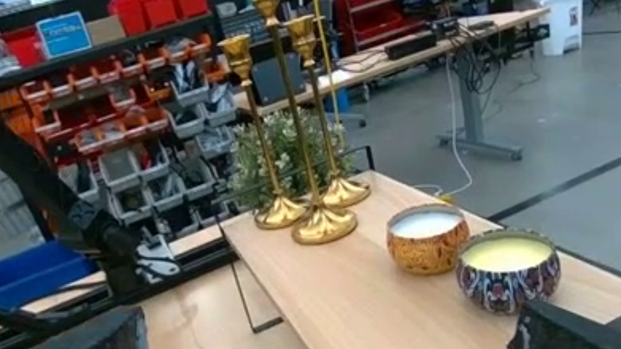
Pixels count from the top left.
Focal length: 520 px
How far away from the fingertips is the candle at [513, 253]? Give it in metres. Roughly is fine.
roughly 0.26 m
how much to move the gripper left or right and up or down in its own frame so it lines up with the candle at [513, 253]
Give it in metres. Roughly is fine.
right by 0.14 m / down by 0.07 m
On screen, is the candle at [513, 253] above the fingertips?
yes
